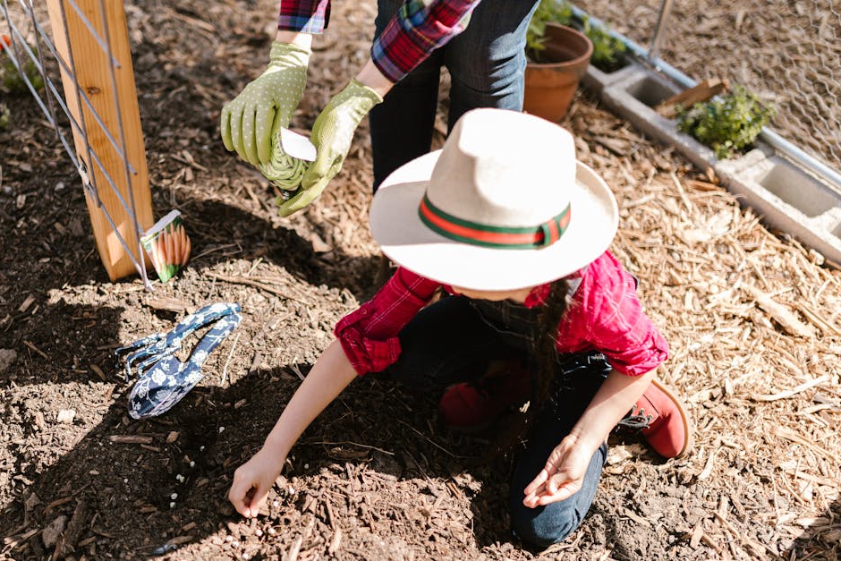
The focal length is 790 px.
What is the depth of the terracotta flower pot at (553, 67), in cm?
302.3
